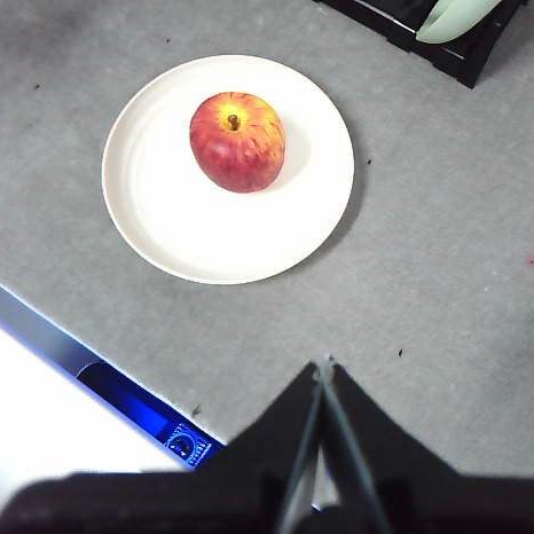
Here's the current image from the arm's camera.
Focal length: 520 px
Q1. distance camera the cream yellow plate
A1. 42.1 cm

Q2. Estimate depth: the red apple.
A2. 36.9 cm

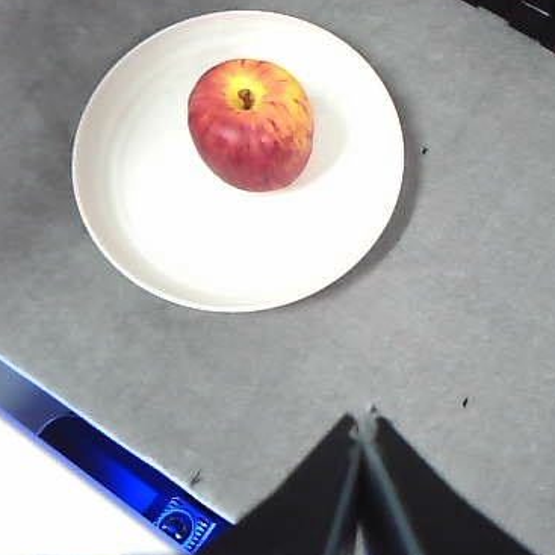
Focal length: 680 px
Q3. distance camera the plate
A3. 42.1 cm

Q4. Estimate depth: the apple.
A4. 36.9 cm

